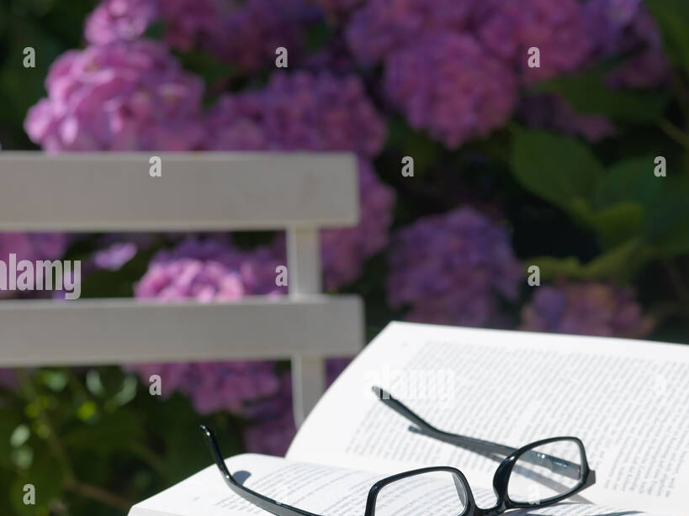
From the camera's viewpoint, the closer of the black eyeglass frame and the eyeglass temple arm at (461,436) is the black eyeglass frame.
Pixel (398,438) lies at a distance from the eyeglass temple arm at (461,436) of about 32 millimetres.
Going straight from pixel (566,360) to the black eyeglass frame at (376,487) covers 188 millimetres.
Seen from the camera, pixel (242,289) lies at a depth of 1152 millimetres.
Of pixel (145,332) and pixel (398,438), the one farther from the camera is pixel (145,332).
